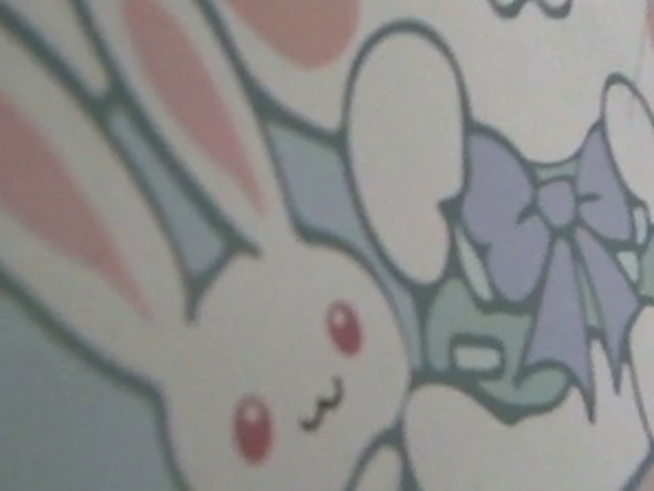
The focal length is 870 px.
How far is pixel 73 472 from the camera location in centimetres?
3.0

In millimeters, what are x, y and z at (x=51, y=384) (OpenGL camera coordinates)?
(-10, -5, -30)

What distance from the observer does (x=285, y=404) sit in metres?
0.04

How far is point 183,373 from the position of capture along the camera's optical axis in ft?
0.11

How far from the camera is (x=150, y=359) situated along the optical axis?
0.108ft

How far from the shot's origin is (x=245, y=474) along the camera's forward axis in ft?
0.11

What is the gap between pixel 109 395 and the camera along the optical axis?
3.2 centimetres

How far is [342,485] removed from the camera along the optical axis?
0.04m

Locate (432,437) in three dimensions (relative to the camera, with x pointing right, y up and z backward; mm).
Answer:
(5, -9, -42)

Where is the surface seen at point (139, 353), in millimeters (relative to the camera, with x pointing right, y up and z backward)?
(-7, -4, -33)

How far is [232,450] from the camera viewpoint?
34mm

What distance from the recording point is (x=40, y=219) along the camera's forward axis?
1.23 inches
